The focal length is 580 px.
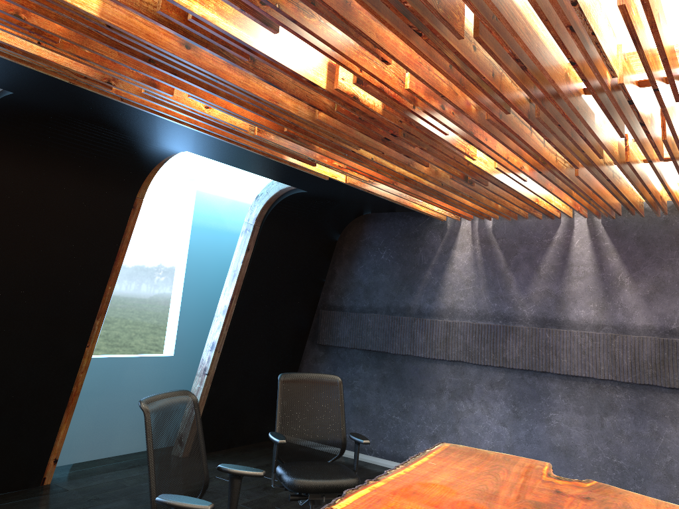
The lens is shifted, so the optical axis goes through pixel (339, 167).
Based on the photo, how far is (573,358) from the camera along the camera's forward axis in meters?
6.01

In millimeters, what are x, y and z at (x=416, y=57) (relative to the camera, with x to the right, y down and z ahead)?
(379, -541, 2857)

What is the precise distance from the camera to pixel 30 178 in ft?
15.4

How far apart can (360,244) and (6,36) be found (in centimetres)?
561

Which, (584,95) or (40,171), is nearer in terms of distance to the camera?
(584,95)

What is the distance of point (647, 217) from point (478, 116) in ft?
11.4

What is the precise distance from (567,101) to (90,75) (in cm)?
260

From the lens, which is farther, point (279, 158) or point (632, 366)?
point (632, 366)

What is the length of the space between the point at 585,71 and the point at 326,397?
3.38 metres

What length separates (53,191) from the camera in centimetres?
487

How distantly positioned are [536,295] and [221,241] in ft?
13.5

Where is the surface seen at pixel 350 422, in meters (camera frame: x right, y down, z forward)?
(0.14, 3.21, 7.31)

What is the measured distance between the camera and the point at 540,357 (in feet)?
20.3

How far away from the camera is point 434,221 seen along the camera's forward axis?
7.31 meters

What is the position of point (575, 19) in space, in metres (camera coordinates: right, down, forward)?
(0.95, -0.59, 2.34)

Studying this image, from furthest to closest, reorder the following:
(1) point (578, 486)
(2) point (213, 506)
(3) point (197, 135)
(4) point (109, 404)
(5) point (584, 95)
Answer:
(4) point (109, 404), (3) point (197, 135), (1) point (578, 486), (5) point (584, 95), (2) point (213, 506)

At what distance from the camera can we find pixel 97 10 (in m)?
2.52

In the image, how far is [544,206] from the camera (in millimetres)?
5873

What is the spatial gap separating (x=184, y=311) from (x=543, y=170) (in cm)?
489

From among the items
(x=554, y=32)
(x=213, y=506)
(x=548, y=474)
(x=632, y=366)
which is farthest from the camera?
(x=632, y=366)

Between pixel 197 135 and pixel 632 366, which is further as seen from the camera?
pixel 632 366

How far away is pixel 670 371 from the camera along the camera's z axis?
551 cm

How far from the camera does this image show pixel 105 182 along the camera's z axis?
5.20m
